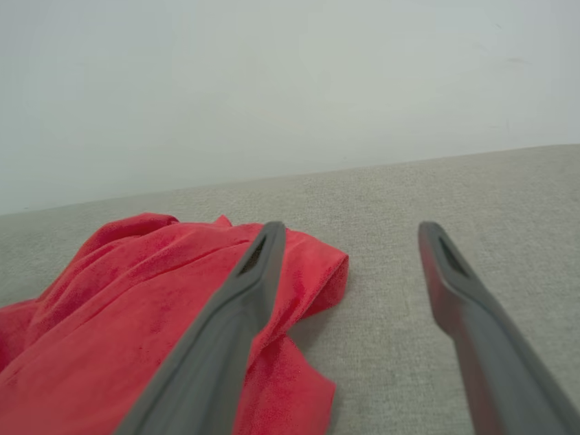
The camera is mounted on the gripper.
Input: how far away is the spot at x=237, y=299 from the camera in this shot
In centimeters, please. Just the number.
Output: 8.2
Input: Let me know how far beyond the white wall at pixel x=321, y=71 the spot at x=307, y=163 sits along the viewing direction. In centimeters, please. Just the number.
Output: 8.3
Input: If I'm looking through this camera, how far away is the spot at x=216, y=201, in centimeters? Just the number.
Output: 39.0
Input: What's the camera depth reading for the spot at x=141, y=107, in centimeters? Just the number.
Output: 57.6
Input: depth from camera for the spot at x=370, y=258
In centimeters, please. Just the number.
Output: 24.2
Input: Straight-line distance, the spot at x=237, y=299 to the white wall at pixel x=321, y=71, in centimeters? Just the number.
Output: 48.0
